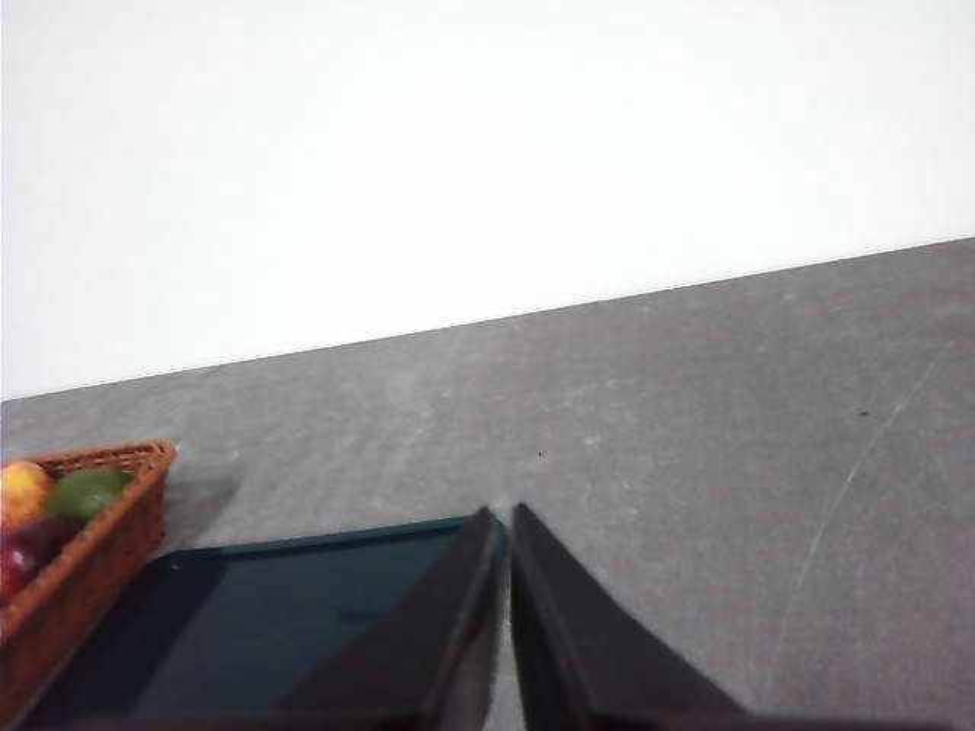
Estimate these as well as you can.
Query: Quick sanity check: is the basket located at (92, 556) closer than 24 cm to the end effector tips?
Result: no
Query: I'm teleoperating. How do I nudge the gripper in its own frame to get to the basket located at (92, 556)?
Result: left: 26.3 cm, down: 20.5 cm, forward: 26.6 cm
